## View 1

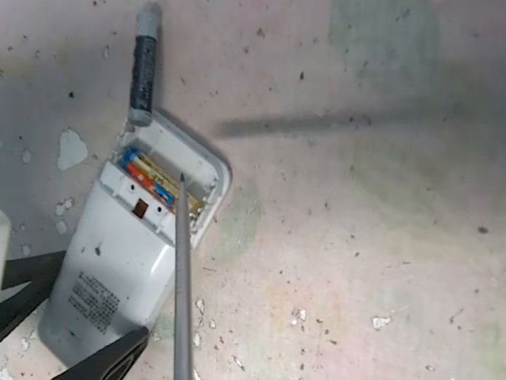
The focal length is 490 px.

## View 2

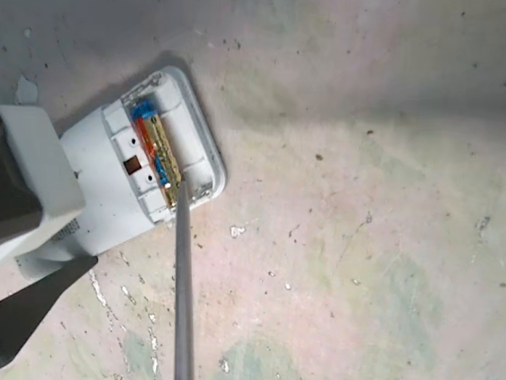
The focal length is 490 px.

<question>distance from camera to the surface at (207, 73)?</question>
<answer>0.214 m</answer>
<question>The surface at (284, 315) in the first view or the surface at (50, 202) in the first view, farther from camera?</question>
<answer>The surface at (50, 202) in the first view</answer>
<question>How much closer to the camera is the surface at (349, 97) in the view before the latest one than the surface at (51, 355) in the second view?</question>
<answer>0.074 m</answer>
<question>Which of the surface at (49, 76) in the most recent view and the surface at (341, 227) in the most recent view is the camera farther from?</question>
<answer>The surface at (49, 76) in the most recent view</answer>
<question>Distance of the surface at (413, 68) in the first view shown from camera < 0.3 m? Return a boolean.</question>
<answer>True</answer>
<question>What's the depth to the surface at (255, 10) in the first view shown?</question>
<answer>0.207 m</answer>
